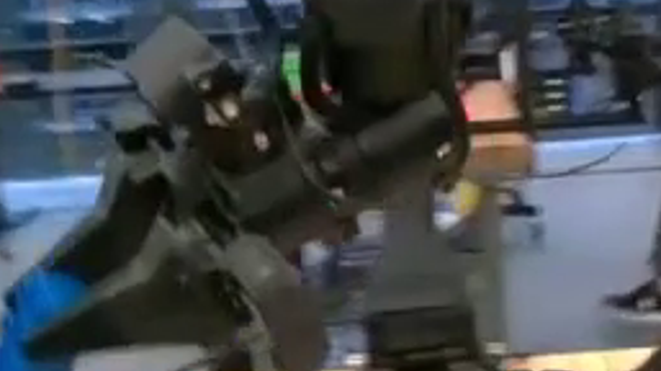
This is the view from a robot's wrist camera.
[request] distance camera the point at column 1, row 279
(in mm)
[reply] Close to 4000 millimetres.
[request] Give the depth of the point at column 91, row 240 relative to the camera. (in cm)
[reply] That's 38.5 centimetres.
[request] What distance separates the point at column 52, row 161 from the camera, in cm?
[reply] The camera is 487.5 centimetres from the point at column 52, row 161.
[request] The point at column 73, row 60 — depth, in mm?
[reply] Close to 4832 millimetres.
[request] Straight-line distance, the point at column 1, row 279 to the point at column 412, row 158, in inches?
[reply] I'd say 155.2 inches.
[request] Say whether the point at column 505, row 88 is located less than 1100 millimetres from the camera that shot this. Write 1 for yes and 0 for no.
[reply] 0
